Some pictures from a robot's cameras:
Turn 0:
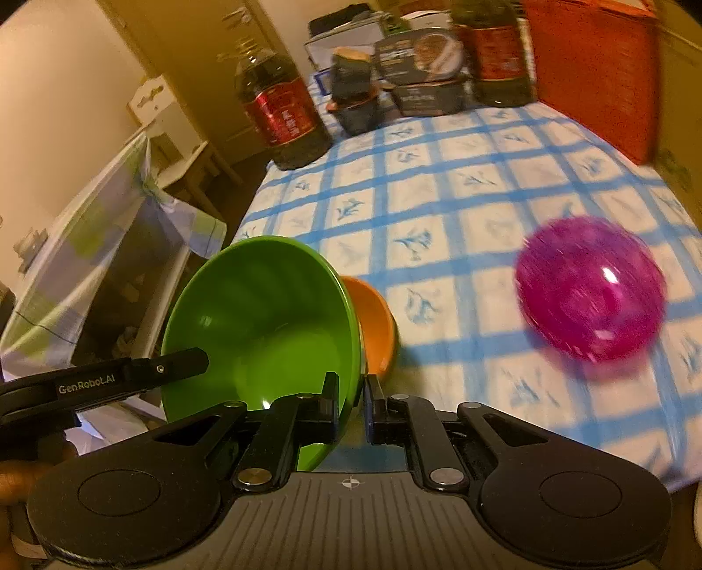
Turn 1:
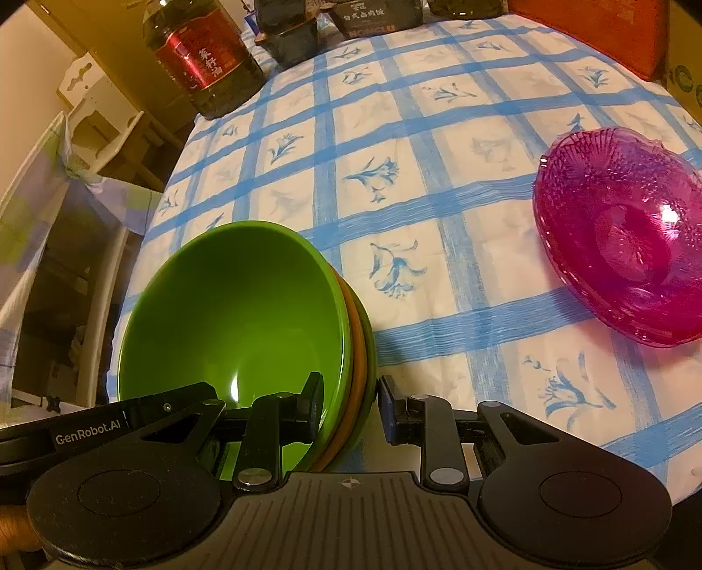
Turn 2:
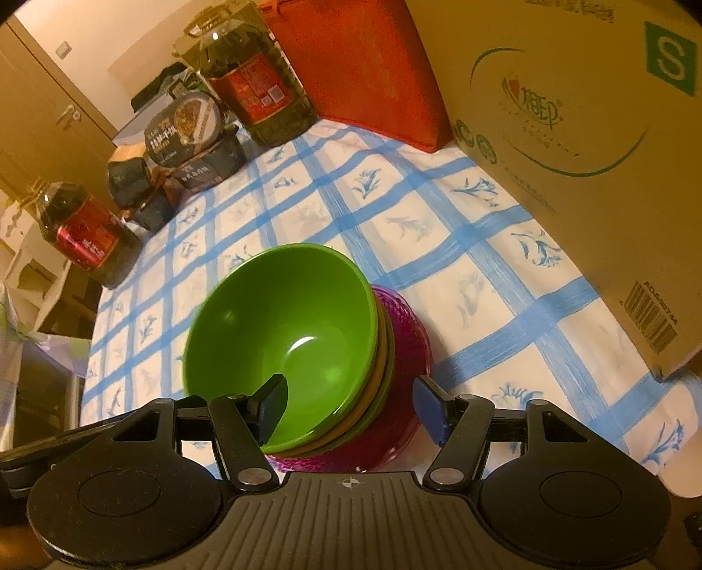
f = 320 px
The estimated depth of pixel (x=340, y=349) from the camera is 25.4 centimeters.
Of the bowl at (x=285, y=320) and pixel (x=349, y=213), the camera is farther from pixel (x=349, y=213).
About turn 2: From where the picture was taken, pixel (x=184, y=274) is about 52.7 centimeters away.
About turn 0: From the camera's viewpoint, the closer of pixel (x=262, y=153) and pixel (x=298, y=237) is pixel (x=298, y=237).
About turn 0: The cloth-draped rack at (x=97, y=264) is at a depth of 65.2 centimeters.
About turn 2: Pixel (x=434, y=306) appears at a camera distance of 31.7 centimeters.
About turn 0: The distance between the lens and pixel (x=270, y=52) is 55.3 centimeters.
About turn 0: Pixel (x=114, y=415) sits 63.3 centimeters from the camera.
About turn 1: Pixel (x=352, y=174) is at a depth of 32.5 centimeters.
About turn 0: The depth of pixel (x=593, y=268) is 31.2 centimeters.
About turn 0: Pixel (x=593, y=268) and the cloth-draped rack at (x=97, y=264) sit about 99.6 centimeters from each other.
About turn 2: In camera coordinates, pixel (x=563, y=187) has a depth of 22.2 centimeters.
